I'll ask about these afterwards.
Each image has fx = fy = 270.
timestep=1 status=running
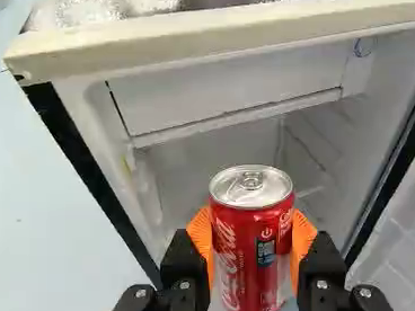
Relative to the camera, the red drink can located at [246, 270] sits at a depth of 16.7 cm.
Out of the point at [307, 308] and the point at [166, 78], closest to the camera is the point at [307, 308].
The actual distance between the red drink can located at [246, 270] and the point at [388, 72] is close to 38.5 cm.
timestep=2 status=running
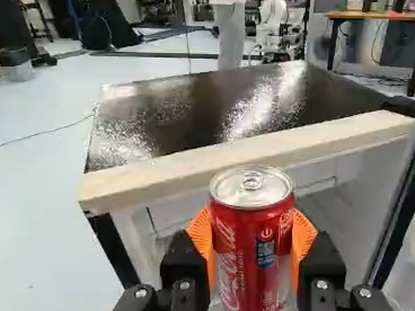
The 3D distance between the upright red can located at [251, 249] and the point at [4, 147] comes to 258.3 cm.
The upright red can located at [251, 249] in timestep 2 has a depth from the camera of 16.2 cm.
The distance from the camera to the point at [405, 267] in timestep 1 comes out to 40.2 cm.
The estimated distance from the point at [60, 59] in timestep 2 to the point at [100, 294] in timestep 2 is 482.4 cm.
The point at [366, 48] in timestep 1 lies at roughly 38.9 cm from the camera.
